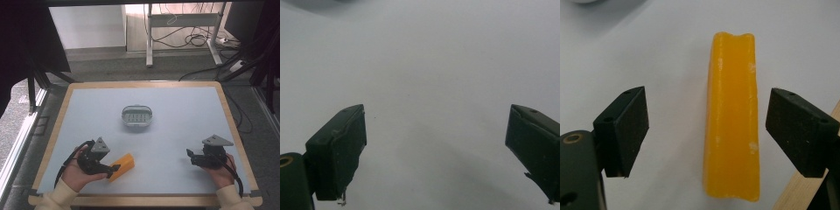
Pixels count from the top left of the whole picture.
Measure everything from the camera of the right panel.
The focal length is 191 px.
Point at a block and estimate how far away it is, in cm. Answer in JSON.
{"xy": [732, 118], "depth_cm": 12.0}
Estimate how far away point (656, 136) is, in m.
0.176
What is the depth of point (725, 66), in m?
0.131
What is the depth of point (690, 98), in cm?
18.9
